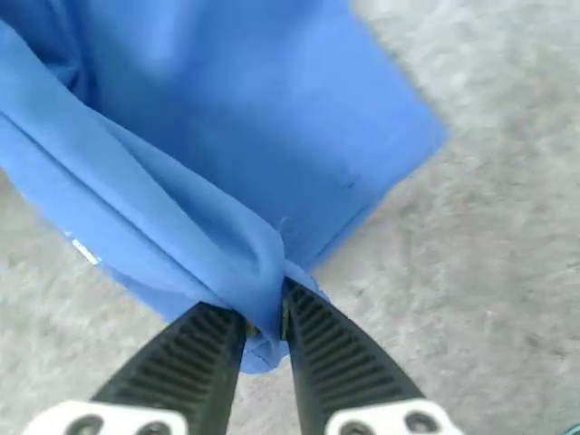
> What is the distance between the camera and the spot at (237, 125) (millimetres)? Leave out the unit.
168
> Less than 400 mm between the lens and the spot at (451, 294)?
Yes.
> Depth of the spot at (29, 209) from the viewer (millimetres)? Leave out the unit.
179
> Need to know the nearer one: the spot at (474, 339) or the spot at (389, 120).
spot at (389, 120)
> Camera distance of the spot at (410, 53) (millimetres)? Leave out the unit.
176
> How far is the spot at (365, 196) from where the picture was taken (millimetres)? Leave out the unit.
182
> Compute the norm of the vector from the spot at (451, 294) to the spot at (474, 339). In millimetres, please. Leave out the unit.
30
